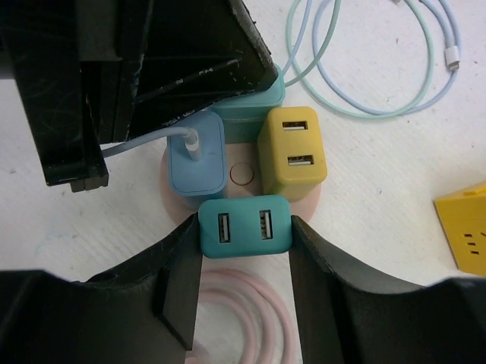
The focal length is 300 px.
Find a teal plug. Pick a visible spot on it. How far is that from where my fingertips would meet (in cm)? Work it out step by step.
Where the fingertips would meet: pixel (246, 222), depth ≈ 14.9 cm
Teal plug: pixel (244, 226), depth ≈ 12.8 cm
Ahead = object depth − fingertip depth = 12.8 − 14.9 = -2.1 cm
Right of the fingertips ≈ 0.0 cm
Down from the fingertips ≈ -0.1 cm
Total distance = √(ahead² + right² + down²) = √((-2.1)² + 0.0² + (-0.1)²) = 2.1 cm
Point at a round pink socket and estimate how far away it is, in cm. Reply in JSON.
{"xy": [241, 176], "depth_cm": 18.2}
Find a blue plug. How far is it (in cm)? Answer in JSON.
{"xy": [197, 155], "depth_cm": 13.6}
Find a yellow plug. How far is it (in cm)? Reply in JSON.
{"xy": [292, 152], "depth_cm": 14.1}
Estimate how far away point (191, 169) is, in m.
0.141
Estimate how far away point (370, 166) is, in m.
0.231
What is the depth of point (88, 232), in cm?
20.0
